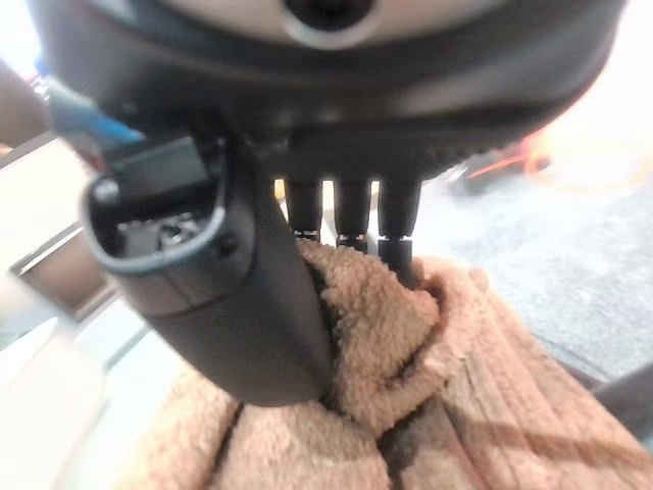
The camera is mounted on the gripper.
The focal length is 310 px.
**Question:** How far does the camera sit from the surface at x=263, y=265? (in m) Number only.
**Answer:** 0.068

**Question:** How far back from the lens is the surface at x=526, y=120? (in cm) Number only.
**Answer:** 5.7

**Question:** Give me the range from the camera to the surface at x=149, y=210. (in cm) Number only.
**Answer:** 6.2

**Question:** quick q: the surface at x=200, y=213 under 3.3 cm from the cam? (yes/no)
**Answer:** no

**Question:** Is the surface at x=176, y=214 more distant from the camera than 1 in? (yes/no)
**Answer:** yes

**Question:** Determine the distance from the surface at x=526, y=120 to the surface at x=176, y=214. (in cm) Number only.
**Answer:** 6.9

